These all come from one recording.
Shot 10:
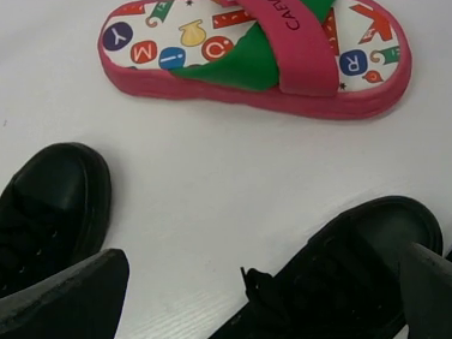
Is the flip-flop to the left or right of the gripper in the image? right
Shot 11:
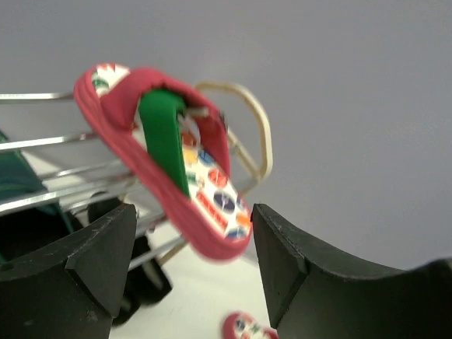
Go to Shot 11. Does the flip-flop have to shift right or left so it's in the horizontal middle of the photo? right
